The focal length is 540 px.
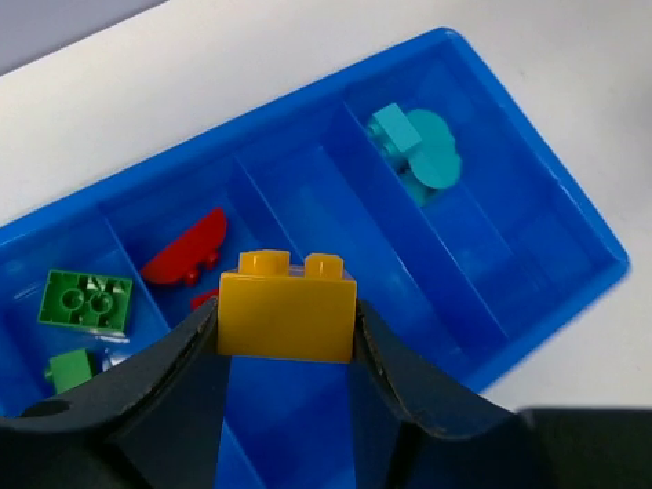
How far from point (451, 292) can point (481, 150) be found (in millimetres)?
107

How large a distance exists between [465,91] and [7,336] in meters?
0.327

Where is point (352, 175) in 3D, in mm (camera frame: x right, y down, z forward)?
(18, -49, 384)

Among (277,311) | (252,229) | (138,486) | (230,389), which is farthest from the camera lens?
(252,229)

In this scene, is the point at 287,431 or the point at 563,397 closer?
the point at 287,431

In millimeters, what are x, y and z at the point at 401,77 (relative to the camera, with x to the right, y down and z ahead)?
(52, -115, 371)

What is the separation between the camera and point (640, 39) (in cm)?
52.2

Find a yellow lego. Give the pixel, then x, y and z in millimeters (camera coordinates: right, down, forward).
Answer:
(286, 309), at (-9, 15, 122)

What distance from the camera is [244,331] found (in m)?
0.122

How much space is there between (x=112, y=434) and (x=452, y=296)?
0.310 meters

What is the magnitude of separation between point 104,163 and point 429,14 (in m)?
0.302

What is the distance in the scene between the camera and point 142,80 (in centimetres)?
38.9

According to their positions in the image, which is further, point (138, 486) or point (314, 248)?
point (314, 248)

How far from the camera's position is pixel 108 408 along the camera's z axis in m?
0.072

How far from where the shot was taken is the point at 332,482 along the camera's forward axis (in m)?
0.256

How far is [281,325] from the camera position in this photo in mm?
122

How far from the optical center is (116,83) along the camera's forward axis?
1.258 feet

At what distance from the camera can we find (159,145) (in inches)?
14.83
